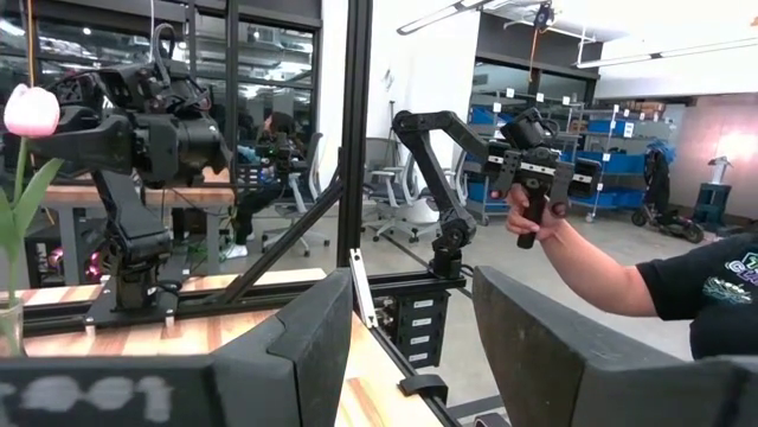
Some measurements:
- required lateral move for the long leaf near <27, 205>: left
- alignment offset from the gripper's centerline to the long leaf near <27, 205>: left 0.338 meters and down 0.055 meters
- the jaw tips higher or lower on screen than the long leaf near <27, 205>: lower
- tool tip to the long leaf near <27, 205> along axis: 0.235 meters
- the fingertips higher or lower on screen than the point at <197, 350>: higher
